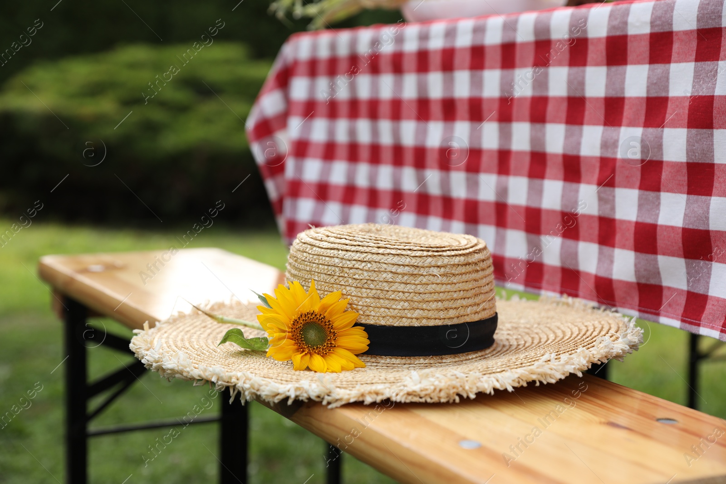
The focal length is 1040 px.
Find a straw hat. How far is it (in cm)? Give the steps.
Location: (399, 326)
Endpoints: (134, 337), (631, 322)
Apparent size = sqrt((631 - 134)^2 + (337 - 322)^2) = 497 px
Physical size ≈ 41.7 cm
Depth = focal length * physical size / apparent size = 1040 * 41.7 / 497 = 87.3 cm
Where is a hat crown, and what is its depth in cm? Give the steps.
Location: (399, 273)
Endpoints: (290, 255), (493, 289)
Apparent size = sqrt((493 - 290)^2 + (289 - 255)^2) = 206 px
Physical size ≈ 17.3 cm
Depth = focal length * physical size / apparent size = 1040 * 17.3 / 206 = 87.3 cm
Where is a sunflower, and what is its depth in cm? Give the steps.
Location: (312, 330)
Endpoints: (257, 306), (365, 364)
Apparent size = sqrt((365 - 257)^2 + (364 - 306)^2) = 123 px
Physical size ≈ 10.1 cm
Depth = focal length * physical size / apparent size = 1040 * 10.1 / 123 = 85.4 cm
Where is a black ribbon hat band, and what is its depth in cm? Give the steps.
Location: (430, 339)
Endpoints: (370, 342), (493, 334)
Apparent size = sqrt((493 - 370)^2 + (342 - 334)^2) = 123 px
Physical size ≈ 10.4 cm
Depth = focal length * physical size / apparent size = 1040 * 10.4 / 123 = 87.9 cm
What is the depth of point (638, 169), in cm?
99.0
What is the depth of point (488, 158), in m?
1.16
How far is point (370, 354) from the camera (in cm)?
88.4
